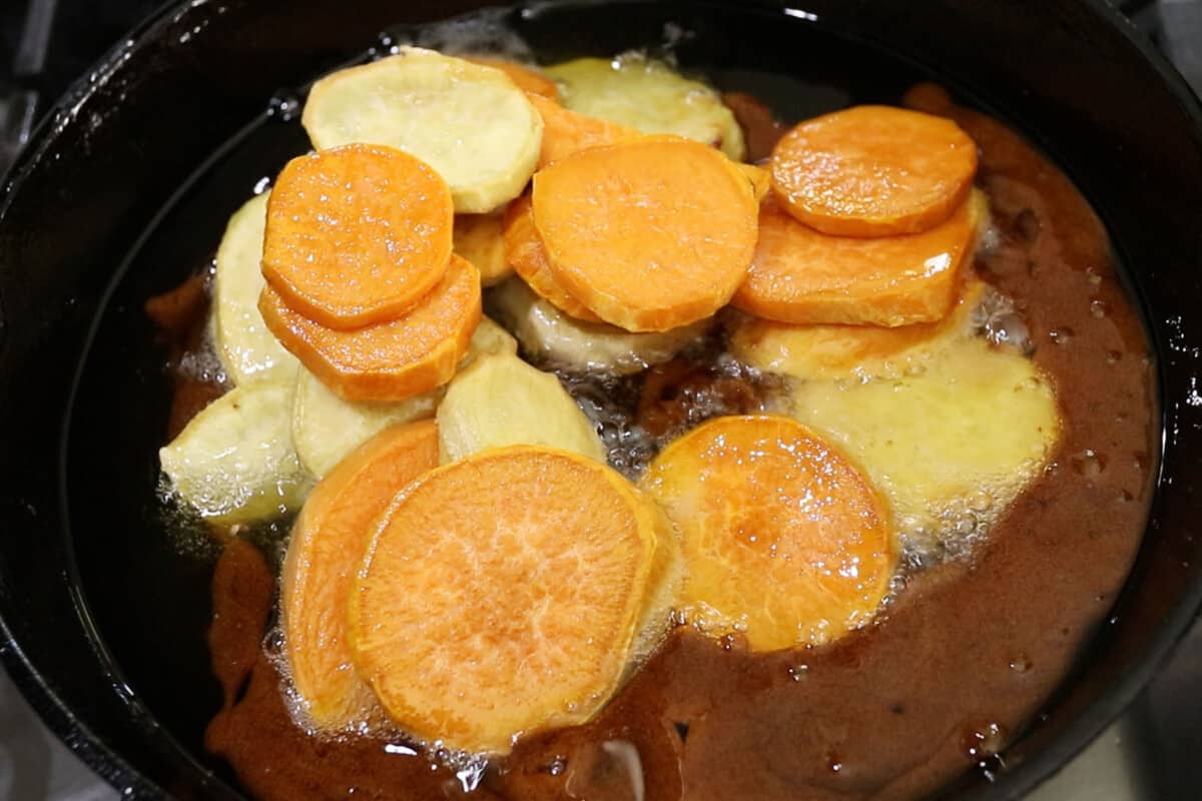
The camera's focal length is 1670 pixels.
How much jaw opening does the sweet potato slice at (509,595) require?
Best guess: 68 mm.
